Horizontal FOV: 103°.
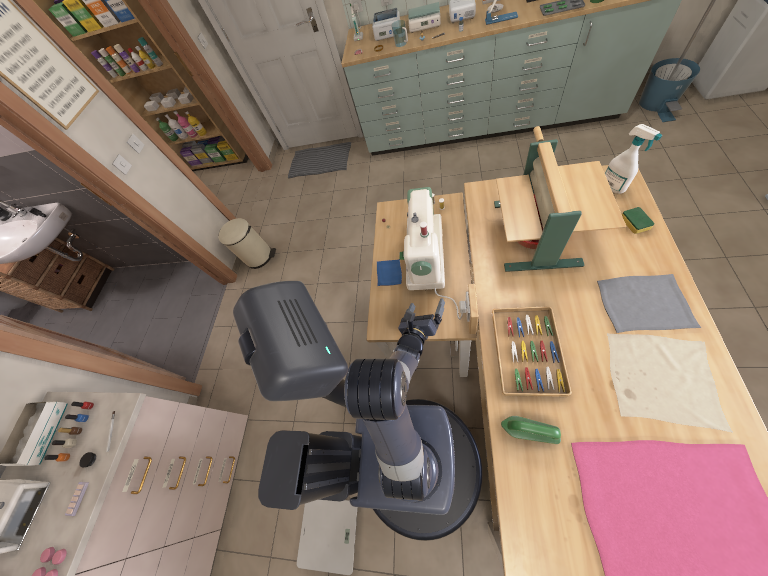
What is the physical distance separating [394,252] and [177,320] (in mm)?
2098

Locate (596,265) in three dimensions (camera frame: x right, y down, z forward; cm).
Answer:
(79.3, -8.4, 114.3)

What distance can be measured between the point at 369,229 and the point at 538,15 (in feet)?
5.816

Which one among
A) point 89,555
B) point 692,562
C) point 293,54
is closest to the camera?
point 692,562

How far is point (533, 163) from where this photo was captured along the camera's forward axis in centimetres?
114.3

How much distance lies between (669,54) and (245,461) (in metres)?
4.383

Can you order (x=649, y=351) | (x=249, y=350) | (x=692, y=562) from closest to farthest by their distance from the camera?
(x=249, y=350), (x=692, y=562), (x=649, y=351)

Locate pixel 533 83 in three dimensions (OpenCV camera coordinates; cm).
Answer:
(110.9, -151.7, 227.2)

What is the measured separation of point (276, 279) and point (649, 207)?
2.332 metres

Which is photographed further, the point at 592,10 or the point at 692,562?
the point at 592,10

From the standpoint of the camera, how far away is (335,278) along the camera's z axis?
238.0 cm

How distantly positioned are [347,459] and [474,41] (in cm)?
255.4

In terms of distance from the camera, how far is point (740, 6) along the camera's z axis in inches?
82.76

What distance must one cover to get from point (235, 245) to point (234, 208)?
3.065 feet

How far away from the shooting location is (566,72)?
2197mm

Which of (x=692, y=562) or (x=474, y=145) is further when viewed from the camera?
(x=474, y=145)

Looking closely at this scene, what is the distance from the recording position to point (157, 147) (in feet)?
6.409

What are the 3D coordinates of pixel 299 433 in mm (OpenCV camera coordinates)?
(-181, 311, 655)

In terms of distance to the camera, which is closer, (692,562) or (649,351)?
(692,562)

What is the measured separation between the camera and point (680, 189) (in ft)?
6.948

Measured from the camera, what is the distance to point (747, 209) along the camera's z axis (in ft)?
6.408

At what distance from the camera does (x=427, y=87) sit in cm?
233.3

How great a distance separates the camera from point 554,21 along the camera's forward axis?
6.383ft
